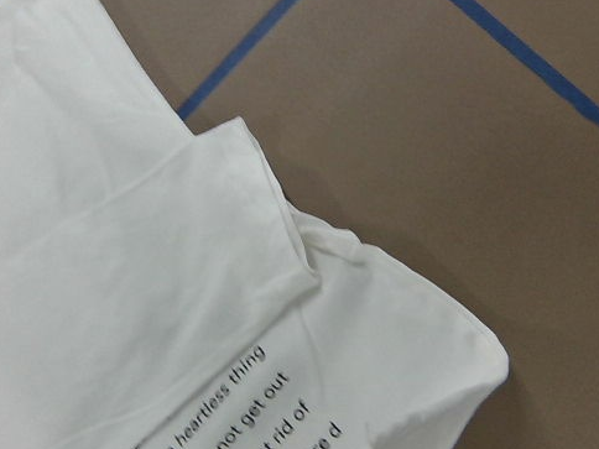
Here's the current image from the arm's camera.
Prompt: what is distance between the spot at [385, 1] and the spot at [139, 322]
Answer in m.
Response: Around 0.26m.

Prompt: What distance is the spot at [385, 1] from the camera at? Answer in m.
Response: About 0.37m.

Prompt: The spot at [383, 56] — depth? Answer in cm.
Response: It's 37cm away.

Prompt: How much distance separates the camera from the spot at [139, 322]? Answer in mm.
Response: Approximately 368mm.

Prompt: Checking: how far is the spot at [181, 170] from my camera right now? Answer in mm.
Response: Depth: 374mm.

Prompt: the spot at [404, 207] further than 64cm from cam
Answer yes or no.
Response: No

